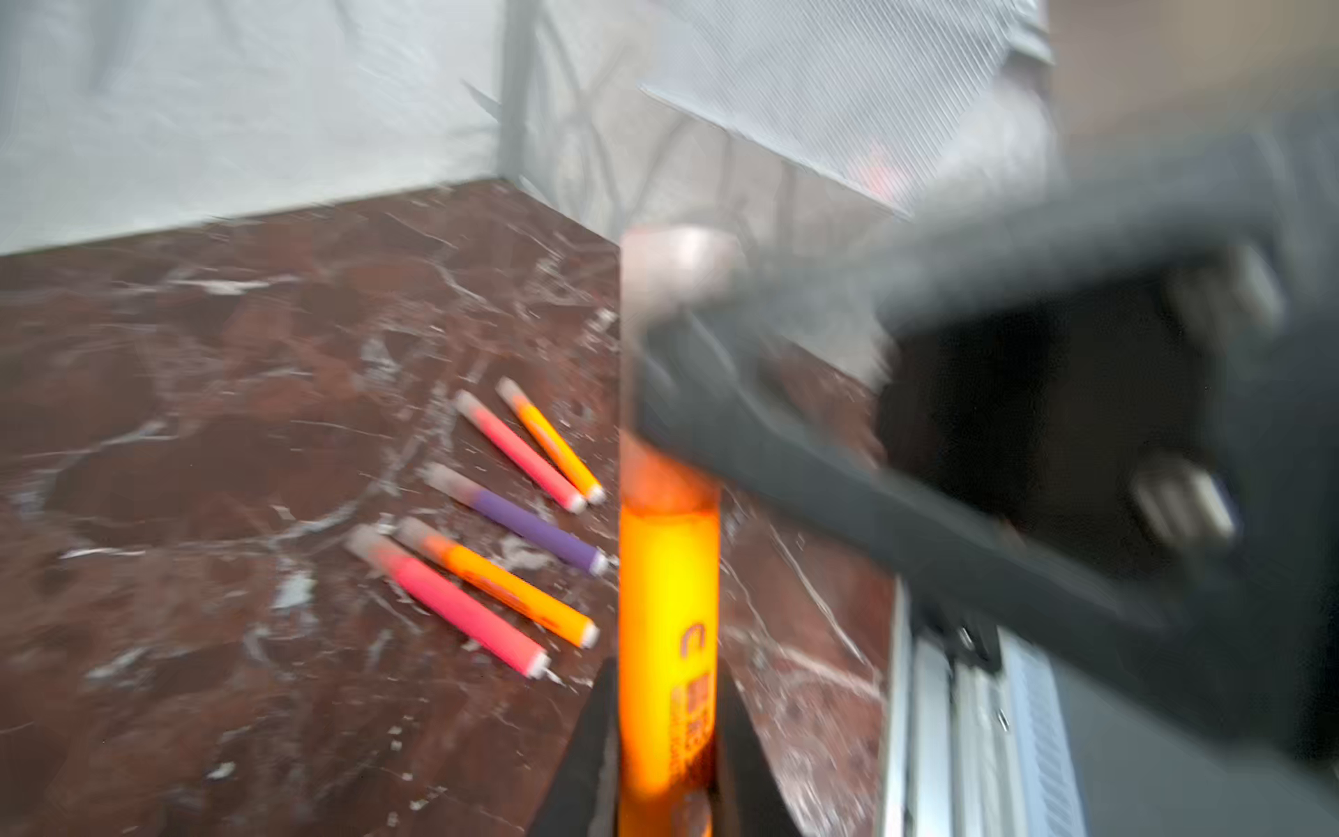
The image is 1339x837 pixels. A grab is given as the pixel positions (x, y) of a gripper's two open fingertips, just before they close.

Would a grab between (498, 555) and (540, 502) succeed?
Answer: Yes

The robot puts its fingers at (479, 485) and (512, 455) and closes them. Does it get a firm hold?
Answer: No

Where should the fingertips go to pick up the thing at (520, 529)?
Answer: [[498, 543], [526, 505]]

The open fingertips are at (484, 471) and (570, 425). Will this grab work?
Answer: Yes

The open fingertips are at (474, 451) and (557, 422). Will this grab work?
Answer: Yes

